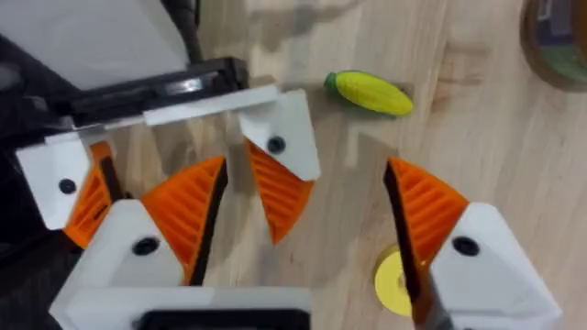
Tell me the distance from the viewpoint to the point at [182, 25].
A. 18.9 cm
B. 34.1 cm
A.

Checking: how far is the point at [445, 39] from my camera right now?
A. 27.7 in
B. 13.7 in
B.

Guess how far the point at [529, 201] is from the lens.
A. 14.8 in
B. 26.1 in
A.

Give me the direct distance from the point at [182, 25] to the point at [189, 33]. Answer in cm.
0.7 cm.

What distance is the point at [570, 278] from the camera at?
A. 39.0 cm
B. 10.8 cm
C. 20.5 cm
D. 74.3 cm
A.

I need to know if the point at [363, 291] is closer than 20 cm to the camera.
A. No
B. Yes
A.

